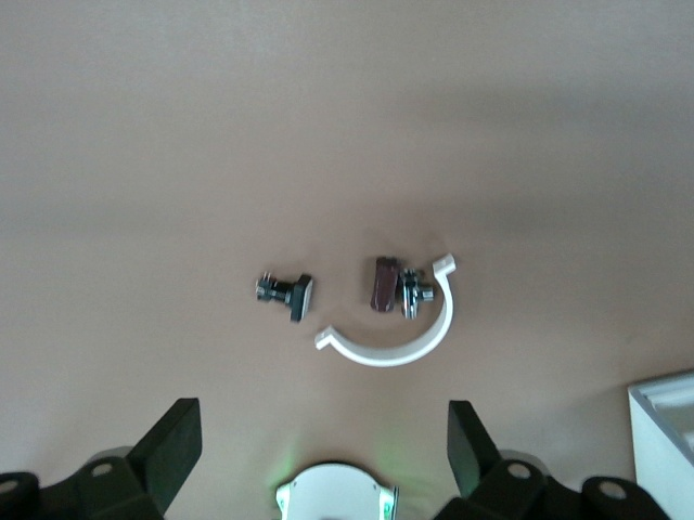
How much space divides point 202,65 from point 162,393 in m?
0.442

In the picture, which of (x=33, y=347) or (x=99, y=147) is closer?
(x=99, y=147)

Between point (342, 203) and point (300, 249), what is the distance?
2.95 inches

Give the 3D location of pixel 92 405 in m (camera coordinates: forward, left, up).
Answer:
(0.610, 0.378, -0.207)

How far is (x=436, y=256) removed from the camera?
19.33 inches

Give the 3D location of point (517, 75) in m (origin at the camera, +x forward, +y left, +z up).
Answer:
(0.403, -0.162, 0.183)

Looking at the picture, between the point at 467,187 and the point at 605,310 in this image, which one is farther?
the point at 605,310

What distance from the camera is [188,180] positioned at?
456 mm

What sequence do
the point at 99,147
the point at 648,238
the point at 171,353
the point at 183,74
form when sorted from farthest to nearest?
the point at 171,353
the point at 648,238
the point at 99,147
the point at 183,74

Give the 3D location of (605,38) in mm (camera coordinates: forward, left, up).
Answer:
(387, -237, 211)

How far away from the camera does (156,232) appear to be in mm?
485

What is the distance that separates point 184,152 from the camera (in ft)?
1.454

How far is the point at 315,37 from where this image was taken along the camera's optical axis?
15.45 inches

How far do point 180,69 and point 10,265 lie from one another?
0.331 m

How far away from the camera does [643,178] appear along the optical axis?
44.4cm

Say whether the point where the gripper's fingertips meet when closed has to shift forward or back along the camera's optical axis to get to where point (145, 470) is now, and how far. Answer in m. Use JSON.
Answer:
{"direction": "back", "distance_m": 0.050}

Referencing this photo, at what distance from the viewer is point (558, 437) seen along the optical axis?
0.619 m

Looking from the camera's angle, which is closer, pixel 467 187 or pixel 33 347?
pixel 467 187

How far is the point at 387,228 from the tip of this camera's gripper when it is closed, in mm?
333

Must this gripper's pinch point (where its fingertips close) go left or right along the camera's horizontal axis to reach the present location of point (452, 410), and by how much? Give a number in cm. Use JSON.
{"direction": "right", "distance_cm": 4.6}

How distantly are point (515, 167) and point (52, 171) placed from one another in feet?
1.642

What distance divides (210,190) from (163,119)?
0.084 metres

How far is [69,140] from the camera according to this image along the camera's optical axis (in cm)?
44.0

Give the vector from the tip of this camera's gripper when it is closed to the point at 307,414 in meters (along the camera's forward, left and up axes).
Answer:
(0.445, 0.052, -0.155)

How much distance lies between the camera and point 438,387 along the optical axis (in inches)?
22.84

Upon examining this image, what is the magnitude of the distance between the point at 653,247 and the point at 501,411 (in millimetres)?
290

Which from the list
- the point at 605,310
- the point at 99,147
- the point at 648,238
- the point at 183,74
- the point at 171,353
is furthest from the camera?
the point at 171,353
